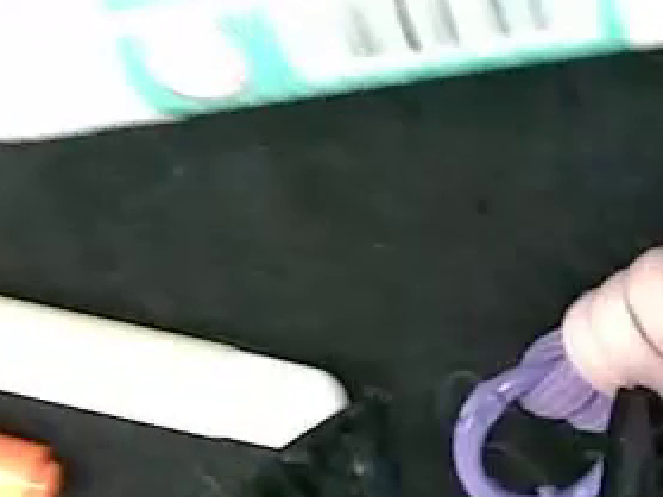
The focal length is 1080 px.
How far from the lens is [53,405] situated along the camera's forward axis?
0.538 ft

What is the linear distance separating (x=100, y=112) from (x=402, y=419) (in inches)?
2.31

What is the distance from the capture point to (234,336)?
14.8 cm

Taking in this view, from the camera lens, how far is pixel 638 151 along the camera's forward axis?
116 millimetres

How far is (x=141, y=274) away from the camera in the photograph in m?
0.148

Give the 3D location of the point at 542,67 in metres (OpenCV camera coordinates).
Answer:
(0.023, -0.020, 0.115)

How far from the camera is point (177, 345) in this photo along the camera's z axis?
0.146m

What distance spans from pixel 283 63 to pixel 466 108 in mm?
25

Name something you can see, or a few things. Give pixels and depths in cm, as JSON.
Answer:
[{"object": "white pen", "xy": [3, 341], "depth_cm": 15.1}]

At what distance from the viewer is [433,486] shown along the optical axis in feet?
0.497

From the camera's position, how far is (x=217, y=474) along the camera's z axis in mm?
162

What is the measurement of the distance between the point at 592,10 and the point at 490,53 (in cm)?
1.1

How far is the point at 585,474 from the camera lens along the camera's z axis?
0.460 feet

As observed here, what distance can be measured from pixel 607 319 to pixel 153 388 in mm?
61

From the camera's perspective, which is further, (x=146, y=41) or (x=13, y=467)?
(x=13, y=467)

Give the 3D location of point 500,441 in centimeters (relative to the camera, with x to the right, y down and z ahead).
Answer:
(2.2, 2.6, 14.1)

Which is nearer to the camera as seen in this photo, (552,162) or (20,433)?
(552,162)
